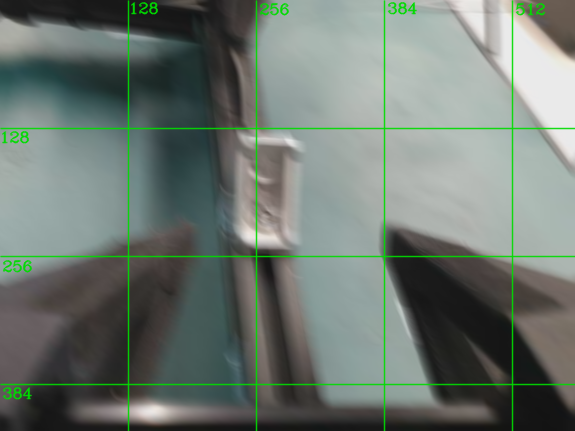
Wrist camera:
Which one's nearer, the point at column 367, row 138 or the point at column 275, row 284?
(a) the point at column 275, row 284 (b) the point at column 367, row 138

(a) the point at column 275, row 284

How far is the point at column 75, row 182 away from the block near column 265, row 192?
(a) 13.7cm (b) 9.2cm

(b) 9.2cm

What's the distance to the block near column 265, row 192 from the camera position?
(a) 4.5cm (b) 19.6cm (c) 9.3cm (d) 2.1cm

(b) 19.6cm

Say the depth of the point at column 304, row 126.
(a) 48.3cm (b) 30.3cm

(b) 30.3cm

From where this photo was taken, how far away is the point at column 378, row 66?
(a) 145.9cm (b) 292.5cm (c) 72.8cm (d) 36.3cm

(d) 36.3cm

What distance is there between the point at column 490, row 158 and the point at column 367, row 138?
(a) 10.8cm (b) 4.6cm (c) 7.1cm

(c) 7.1cm

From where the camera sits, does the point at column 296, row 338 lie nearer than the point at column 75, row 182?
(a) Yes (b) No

(a) Yes

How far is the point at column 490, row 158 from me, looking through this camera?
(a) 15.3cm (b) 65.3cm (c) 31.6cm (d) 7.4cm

(c) 31.6cm

